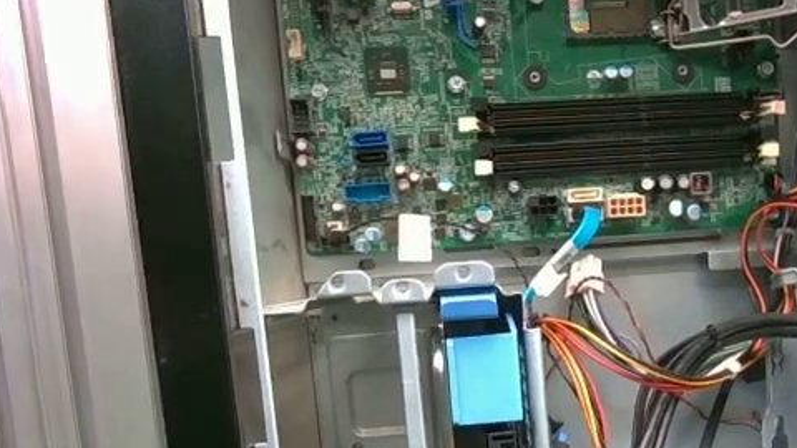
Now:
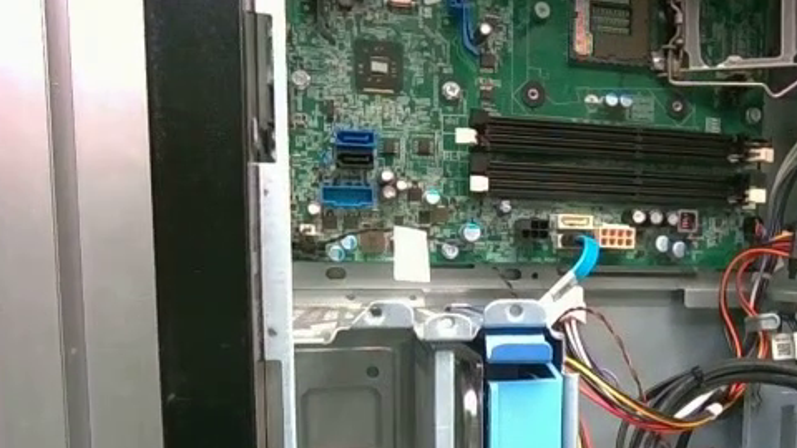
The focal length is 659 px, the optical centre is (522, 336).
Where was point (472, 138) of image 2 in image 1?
[474, 125]
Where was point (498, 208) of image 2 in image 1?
[508, 189]
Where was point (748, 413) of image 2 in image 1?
[769, 370]
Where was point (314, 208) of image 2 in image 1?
[338, 206]
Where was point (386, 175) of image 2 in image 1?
[399, 168]
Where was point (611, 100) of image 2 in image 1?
[611, 73]
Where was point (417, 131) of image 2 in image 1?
[428, 126]
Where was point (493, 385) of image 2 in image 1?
[450, 341]
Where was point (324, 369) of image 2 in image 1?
[364, 353]
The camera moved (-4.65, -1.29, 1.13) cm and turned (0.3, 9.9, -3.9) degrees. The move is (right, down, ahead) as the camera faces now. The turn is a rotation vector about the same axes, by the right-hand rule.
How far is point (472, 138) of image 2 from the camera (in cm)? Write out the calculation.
In image 1: (474, 125)
Lens distortion: small
Corrected for the turn = (474, 125) rotated by (-0.3, -9.9, 3.9) degrees = (372, 117)
Disparity in x = 372 - 472 = -100 px
Pixels from centre = 372 - 522 = -150 px
Depth = (focal length * move right - pixels from centre * move ahead) / disparity = (659 * (-4.65) - (-150) * 1.13) / (-100) = (-3064.35 - (-169.5)) / (-100) = -2894.85 / (-100) = 28.9 cm
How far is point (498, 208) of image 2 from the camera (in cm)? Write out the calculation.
In image 1: (508, 189)
Lens distortion: small
Corrected for the turn = (508, 189) rotated by (-0.3, -9.9, 3.9) degrees = (403, 186)
Disparity in x = 403 - 498 = -95 px
Pixels from centre = 403 - 522 = -119 px
Depth = (focal length * move right - pixels from centre * move ahead) / disparity = (659 * (-4.65) - (-119) * 1.13) / (-95) = (-3064.35 - (-134.47)) / (-95) = -2929.88 / (-95) = 30.8 cm
